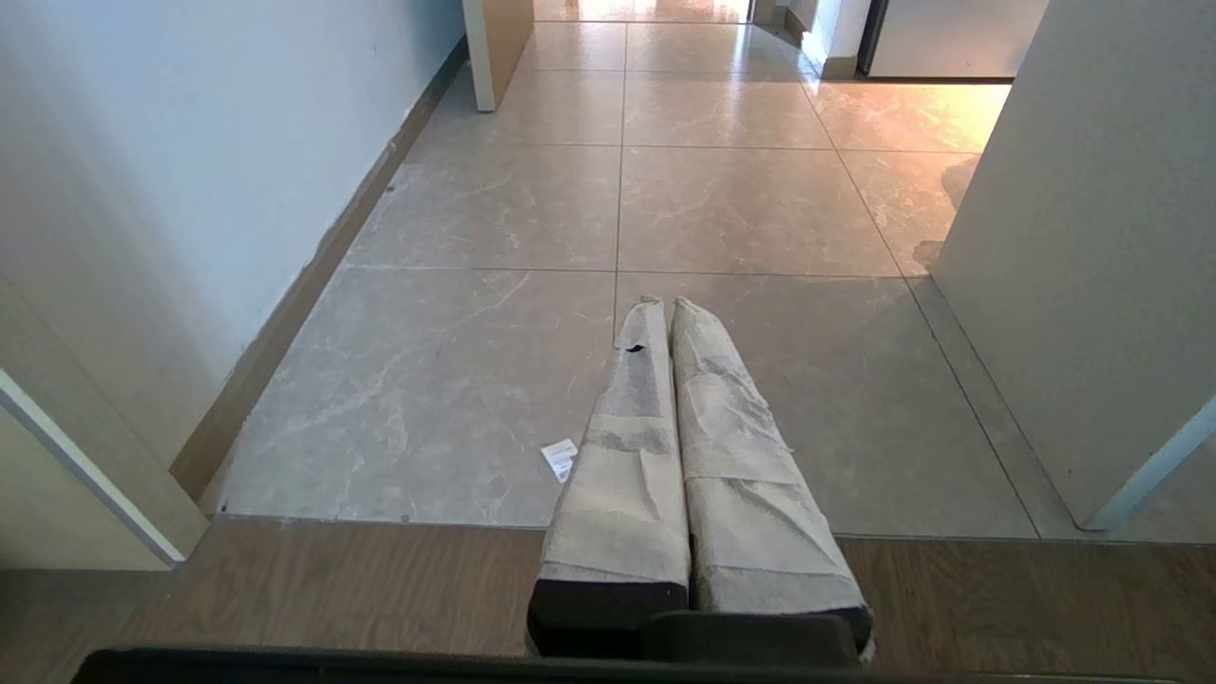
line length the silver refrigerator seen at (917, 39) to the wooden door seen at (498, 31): 1.391 m
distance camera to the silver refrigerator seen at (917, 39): 2.047 m
